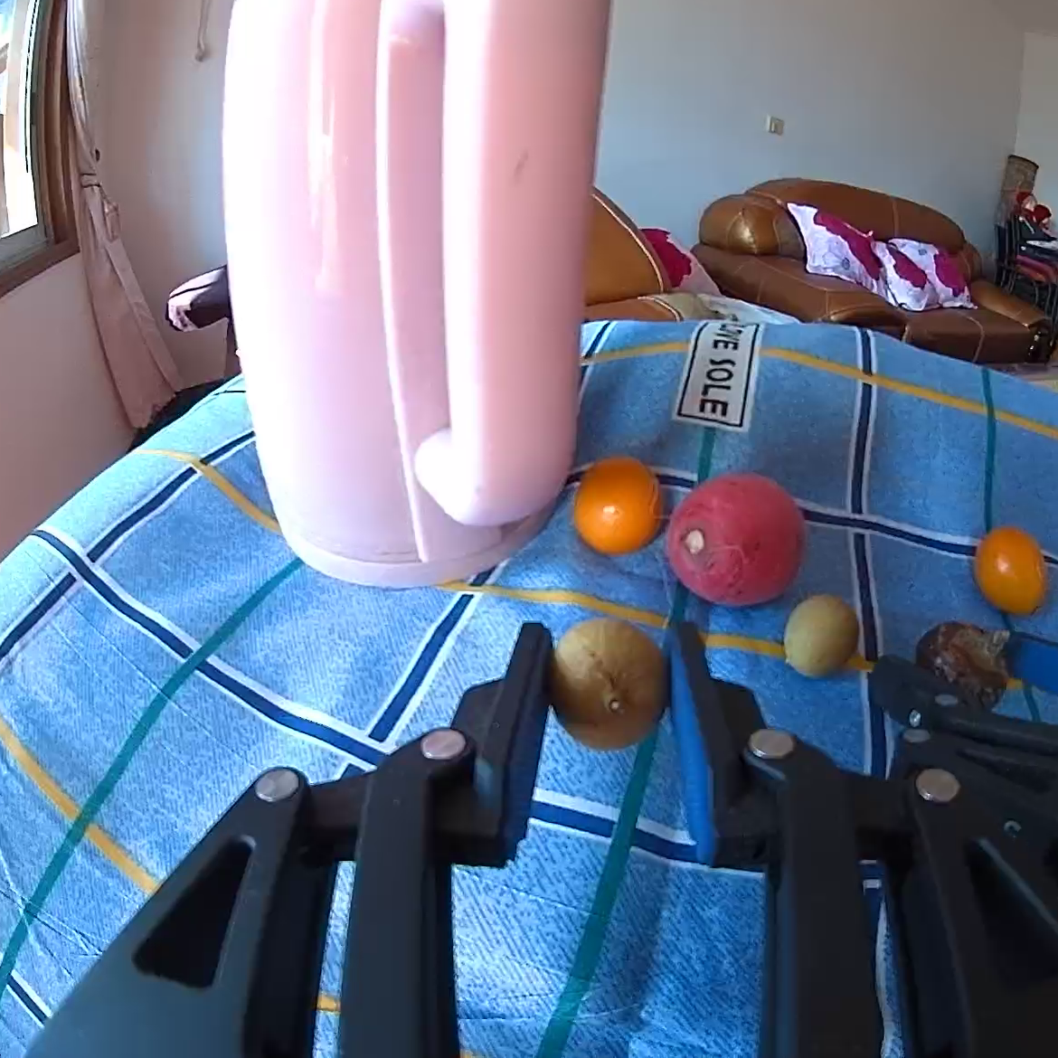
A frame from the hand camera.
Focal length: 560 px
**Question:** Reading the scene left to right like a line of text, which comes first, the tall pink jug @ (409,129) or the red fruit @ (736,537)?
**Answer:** The tall pink jug.

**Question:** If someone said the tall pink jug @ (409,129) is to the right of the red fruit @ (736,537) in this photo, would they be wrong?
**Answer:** Yes.

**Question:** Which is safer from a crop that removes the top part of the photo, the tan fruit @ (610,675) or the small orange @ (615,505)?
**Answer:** The tan fruit.

